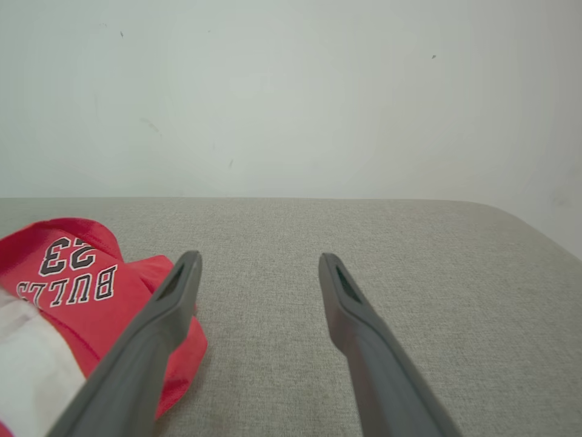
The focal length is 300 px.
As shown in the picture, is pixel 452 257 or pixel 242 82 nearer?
pixel 452 257

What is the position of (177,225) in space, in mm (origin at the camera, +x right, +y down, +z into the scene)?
(-133, 8, 339)

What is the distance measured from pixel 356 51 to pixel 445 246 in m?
0.38

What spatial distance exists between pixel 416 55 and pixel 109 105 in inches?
22.98

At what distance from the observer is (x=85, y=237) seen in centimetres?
19.8

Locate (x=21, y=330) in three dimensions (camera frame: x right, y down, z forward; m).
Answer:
(-0.138, 0.058, 0.137)

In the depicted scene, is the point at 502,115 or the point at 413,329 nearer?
the point at 413,329

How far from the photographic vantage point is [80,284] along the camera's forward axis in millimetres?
163

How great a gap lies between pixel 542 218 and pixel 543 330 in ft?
1.95

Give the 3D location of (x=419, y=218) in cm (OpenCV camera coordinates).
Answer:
(16.0, 0.0, 39.1)

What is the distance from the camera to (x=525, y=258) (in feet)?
1.07

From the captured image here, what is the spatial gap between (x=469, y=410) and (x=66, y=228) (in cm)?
27.9

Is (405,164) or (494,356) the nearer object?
(494,356)

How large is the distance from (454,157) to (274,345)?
1.894 feet

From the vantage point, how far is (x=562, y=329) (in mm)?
239

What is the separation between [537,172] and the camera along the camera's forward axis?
64.5 centimetres

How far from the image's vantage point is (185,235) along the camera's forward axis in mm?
318

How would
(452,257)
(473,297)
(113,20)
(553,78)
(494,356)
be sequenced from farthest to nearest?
(553,78)
(113,20)
(452,257)
(473,297)
(494,356)

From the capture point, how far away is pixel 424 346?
21.4 cm

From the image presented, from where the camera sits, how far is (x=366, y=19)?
1.672 ft

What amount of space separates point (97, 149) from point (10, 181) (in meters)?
0.25

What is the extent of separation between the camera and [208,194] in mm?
651

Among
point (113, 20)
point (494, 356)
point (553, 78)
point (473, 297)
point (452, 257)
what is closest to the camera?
point (494, 356)
